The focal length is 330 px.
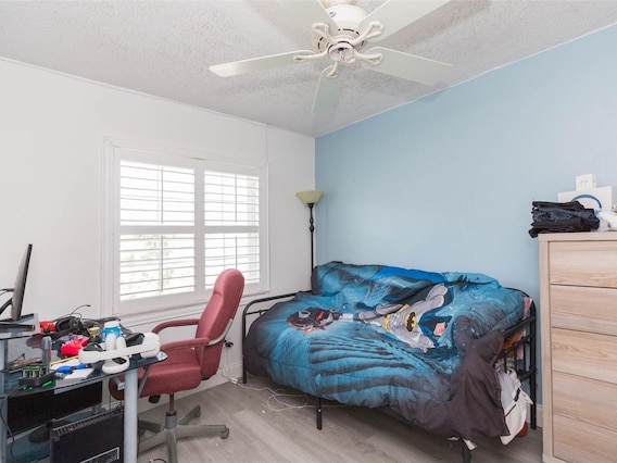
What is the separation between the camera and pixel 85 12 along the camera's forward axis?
178 cm

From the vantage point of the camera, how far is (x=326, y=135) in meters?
3.96

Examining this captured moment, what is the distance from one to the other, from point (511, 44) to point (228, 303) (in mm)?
2540

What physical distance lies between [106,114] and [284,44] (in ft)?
5.09

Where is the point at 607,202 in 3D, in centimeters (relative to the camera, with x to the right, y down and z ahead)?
(175, -17, 192)

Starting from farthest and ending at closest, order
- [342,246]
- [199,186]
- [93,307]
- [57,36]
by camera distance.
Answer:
1. [342,246]
2. [199,186]
3. [93,307]
4. [57,36]

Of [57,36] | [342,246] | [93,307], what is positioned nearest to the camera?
[57,36]

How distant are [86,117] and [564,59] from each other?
342 centimetres

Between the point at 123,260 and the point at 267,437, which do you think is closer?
the point at 267,437

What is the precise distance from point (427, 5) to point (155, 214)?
2450 mm

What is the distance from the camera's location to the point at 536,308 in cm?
231

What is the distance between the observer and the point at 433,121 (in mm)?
2904

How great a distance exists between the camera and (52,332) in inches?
76.8

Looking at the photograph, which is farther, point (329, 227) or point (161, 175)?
point (329, 227)

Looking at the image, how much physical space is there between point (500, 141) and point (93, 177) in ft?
10.2

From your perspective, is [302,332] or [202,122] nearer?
[302,332]

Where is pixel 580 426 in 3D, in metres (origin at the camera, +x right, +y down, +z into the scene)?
(1.41, 1.01, 1.69)

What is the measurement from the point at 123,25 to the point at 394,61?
1.55 meters

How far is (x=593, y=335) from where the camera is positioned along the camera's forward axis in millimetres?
1667

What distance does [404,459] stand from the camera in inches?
78.0

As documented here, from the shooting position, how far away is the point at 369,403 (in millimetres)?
1977

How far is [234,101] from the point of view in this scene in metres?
2.97

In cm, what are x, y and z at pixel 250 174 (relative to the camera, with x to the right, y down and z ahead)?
(-61, -60, 346)
